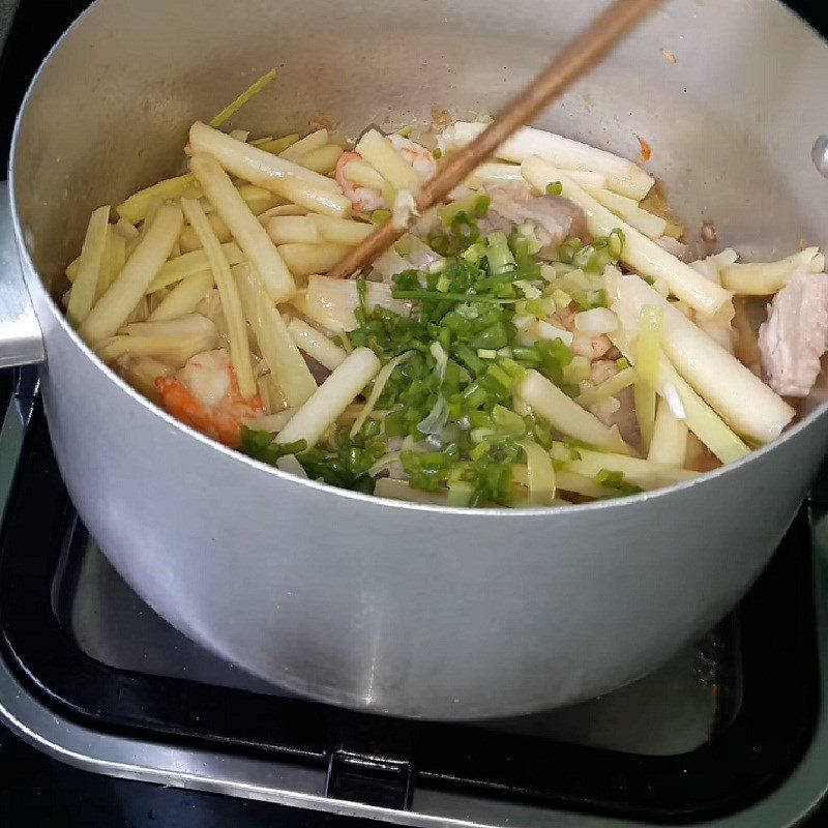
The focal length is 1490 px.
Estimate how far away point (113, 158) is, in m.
0.373
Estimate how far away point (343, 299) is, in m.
0.371
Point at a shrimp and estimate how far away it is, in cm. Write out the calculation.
Pixel: (209, 397)
Endpoints: (177, 373), (241, 422)
Size in pixels = √((241 − 177)² + (422 − 373)²) = 81 px
True size ≈ 1.9 cm
Depth = focal length × true size ÷ size in pixels = 1490 × 1.9 ÷ 81 = 35.0 cm
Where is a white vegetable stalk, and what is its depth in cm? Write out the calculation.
Pixel: (558, 154)
Endpoints: (448, 127), (651, 179)
Size in pixels = √((651 − 448)² + (179 − 127)²) = 210 px
True size ≈ 5.7 cm
Depth = focal length × true size ÷ size in pixels = 1490 × 5.7 ÷ 210 = 40.4 cm
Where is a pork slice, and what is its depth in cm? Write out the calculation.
Pixel: (535, 210)
Endpoints: (491, 203), (586, 226)
Size in pixels = √((586 − 491)² + (226 − 203)²) = 98 px
True size ≈ 2.5 cm
Depth = focal length × true size ÷ size in pixels = 1490 × 2.5 ÷ 98 = 38.0 cm
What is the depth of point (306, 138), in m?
0.410
